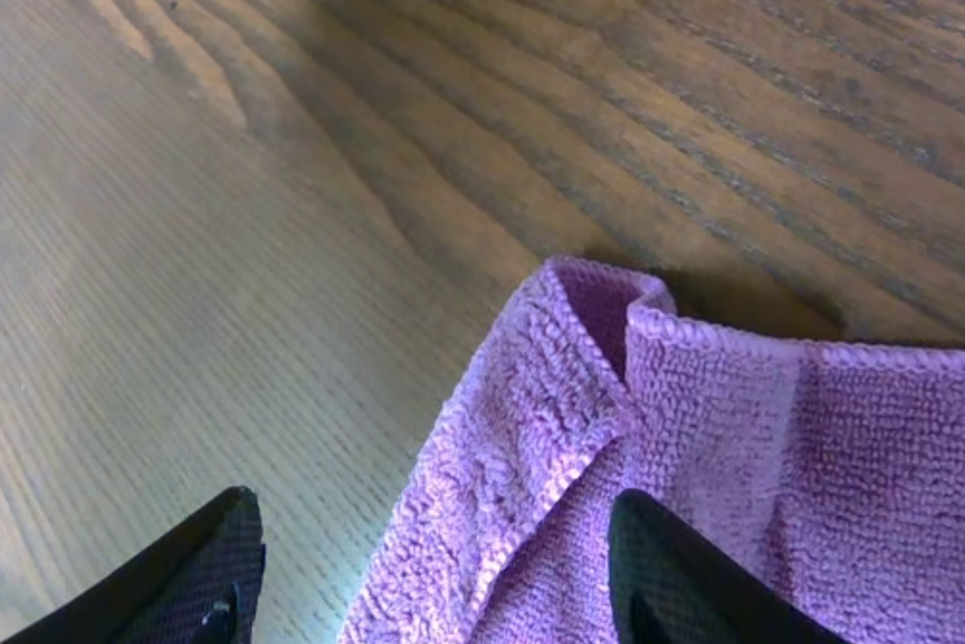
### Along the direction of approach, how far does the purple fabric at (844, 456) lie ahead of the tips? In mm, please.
21 mm.

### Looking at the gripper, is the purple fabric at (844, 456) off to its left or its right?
Right.

